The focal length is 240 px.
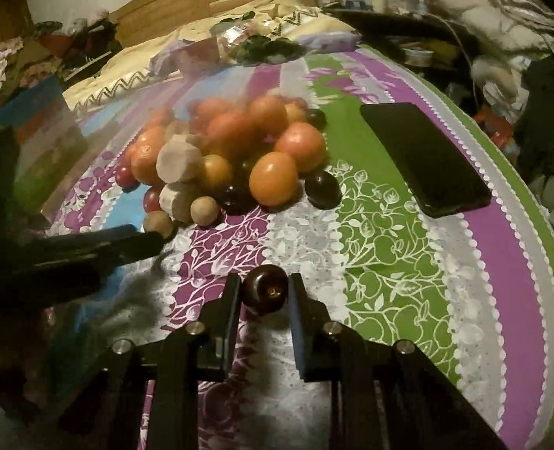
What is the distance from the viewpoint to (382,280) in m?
0.13

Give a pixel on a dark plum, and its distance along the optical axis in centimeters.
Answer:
(265,294), 11.1 centimeters

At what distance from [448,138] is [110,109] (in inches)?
31.85

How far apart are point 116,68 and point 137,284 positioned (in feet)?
3.81

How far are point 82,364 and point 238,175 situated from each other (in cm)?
19.3

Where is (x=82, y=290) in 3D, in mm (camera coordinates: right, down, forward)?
(-93, 32, 85)

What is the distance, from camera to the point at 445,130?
19.9 centimetres

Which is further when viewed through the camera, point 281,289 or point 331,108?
point 331,108

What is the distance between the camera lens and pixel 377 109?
0.23 meters

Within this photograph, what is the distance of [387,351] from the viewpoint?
0.07 metres

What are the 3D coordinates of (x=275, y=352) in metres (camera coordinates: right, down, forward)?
(0.000, 0.067, 0.115)

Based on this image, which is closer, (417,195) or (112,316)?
(112,316)

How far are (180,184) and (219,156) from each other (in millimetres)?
41

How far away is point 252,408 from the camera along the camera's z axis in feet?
0.31

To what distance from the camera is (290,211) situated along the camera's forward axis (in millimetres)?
177

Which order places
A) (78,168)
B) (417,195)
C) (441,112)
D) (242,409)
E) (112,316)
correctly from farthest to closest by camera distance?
(78,168) → (441,112) → (417,195) → (112,316) → (242,409)

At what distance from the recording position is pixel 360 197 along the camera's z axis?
0.558ft

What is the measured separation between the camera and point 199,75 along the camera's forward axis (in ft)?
1.62

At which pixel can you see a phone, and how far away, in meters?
[424,158], 0.175 meters
